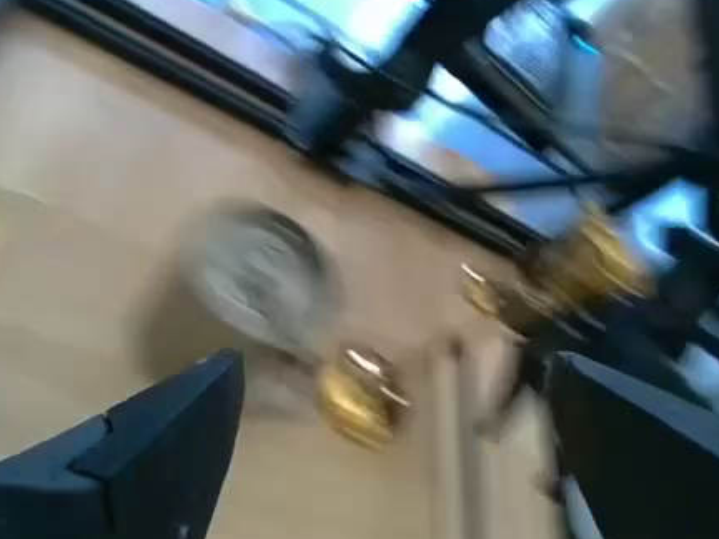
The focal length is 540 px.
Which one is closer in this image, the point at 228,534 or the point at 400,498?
the point at 228,534

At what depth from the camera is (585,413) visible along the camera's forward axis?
3.63 inches

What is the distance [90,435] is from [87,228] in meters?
0.273

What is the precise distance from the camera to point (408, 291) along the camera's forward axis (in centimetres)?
66.3

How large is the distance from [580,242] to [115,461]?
0.749 ft

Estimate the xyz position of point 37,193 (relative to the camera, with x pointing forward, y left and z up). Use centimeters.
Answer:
(44.8, 27.4, 6.4)

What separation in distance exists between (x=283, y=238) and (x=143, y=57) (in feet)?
1.412

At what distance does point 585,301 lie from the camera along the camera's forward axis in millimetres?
249

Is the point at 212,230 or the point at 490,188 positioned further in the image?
the point at 490,188

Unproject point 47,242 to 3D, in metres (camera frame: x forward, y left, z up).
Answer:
(0.288, 0.171, 0.015)

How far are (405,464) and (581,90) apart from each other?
1045 millimetres

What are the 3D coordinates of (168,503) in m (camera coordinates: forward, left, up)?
(0.072, 0.026, -0.032)

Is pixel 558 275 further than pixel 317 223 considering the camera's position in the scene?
No

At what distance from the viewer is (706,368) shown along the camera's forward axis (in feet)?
1.183

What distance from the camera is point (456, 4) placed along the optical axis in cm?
55.0

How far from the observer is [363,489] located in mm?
326

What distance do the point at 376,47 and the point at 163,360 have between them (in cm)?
48.7

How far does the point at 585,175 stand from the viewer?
0.704 metres

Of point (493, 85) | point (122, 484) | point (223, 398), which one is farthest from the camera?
point (493, 85)

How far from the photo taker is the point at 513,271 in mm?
825

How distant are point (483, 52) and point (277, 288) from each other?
2.859 feet

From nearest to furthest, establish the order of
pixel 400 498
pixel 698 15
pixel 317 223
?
pixel 400 498
pixel 698 15
pixel 317 223

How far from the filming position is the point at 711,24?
38.5 centimetres
